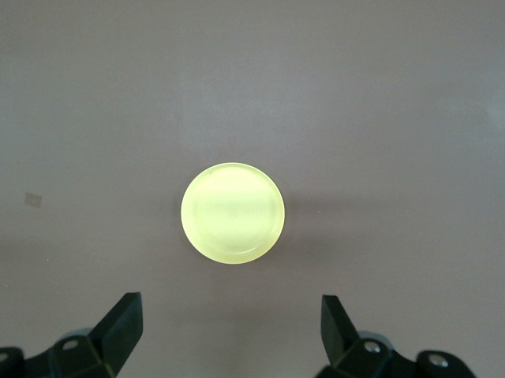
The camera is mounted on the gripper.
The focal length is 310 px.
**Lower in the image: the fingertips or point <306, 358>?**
Point <306, 358>.

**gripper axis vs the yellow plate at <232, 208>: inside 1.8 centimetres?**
No.

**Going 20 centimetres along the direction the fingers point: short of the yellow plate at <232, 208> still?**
Yes.

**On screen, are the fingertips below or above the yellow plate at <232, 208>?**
Below.

